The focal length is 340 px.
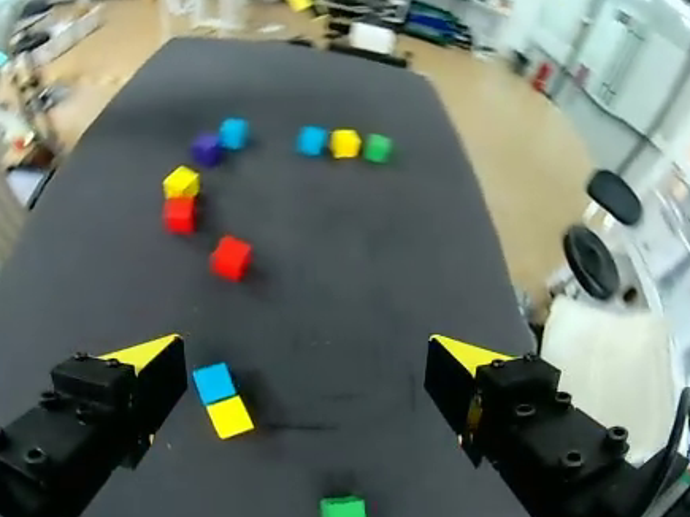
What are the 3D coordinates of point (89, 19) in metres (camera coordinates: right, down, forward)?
(-2.236, -2.060, 1.721)

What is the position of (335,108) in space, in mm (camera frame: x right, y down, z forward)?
(-15, -273, 570)

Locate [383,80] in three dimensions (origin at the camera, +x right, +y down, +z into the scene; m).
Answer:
(0.094, -0.407, 0.691)

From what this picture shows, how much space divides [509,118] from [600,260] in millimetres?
2187

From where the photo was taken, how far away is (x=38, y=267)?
0.883 ft

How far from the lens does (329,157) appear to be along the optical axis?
19.28 inches

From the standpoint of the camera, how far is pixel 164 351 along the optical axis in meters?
0.091

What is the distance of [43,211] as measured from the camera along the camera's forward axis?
11.95 inches

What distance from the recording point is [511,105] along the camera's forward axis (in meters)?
2.849

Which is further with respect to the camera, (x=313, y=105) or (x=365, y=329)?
(x=313, y=105)

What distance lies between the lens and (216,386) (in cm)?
25.4

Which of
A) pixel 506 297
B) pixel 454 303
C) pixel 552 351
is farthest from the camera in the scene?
pixel 552 351

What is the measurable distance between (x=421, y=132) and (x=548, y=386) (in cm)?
60.3

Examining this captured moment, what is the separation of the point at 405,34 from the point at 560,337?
373.4 centimetres

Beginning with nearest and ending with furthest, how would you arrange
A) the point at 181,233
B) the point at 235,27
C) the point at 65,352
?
the point at 65,352
the point at 181,233
the point at 235,27

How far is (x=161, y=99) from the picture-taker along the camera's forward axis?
1.557 ft

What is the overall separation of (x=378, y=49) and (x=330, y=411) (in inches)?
103.57

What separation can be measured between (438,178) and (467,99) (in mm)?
2540

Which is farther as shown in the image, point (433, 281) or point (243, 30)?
point (243, 30)

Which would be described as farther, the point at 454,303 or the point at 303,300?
the point at 454,303

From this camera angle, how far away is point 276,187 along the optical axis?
0.431 metres

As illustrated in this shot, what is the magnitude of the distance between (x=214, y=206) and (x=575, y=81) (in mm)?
4908

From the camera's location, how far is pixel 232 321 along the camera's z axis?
0.319 meters
